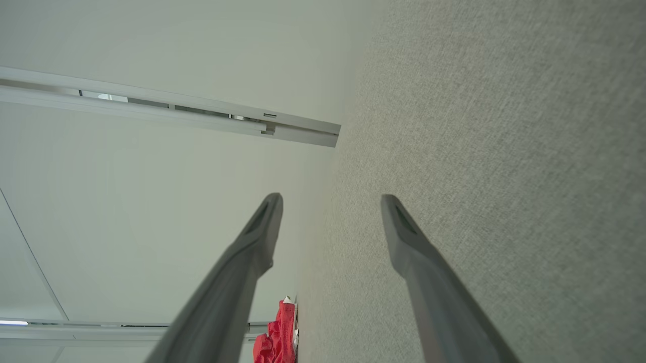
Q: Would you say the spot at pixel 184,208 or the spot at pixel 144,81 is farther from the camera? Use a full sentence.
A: When the spot at pixel 184,208 and the spot at pixel 144,81 are compared by camera distance, the farther is the spot at pixel 184,208.
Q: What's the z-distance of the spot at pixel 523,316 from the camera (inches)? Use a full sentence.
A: The estimated depth of the spot at pixel 523,316 from the camera is 4.5 inches.
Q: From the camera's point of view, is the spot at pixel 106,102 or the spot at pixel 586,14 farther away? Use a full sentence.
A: Depth comparison of the spot at pixel 586,14 and the spot at pixel 106,102: the farther is the spot at pixel 106,102.
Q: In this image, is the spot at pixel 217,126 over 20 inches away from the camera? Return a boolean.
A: True
